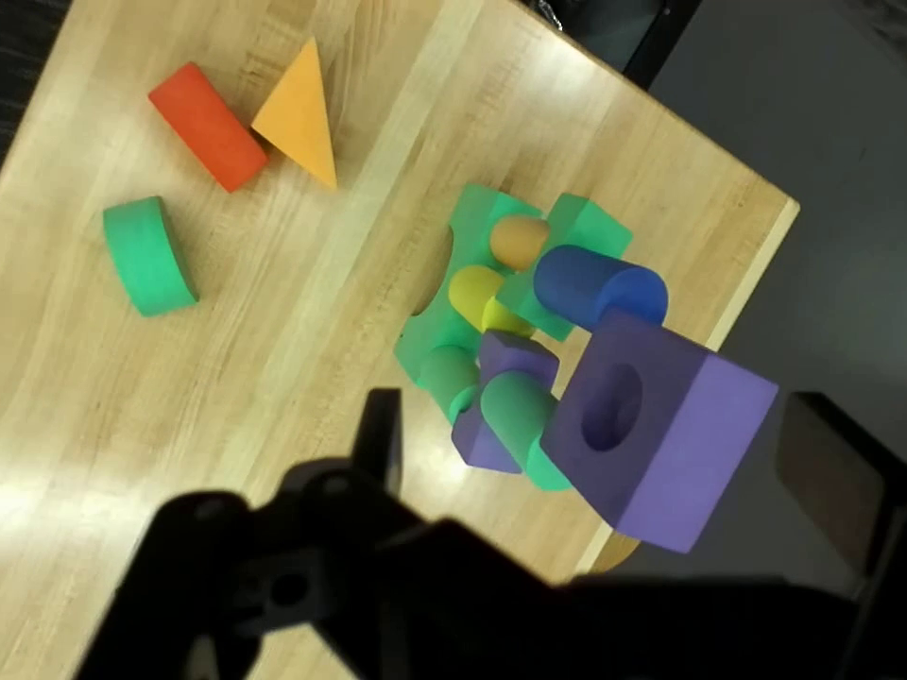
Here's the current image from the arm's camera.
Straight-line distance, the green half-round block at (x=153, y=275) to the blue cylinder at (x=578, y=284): 29.1 cm.
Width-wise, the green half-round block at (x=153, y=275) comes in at 3.9 cm.
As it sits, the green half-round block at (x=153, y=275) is 4.1 cm tall.
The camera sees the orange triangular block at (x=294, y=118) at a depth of 46.4 cm.
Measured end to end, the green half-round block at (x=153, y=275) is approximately 7.6 cm.
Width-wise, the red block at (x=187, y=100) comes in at 3.5 cm.
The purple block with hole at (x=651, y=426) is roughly 8.0 cm across.
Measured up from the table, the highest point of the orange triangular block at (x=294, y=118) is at 3.9 cm.
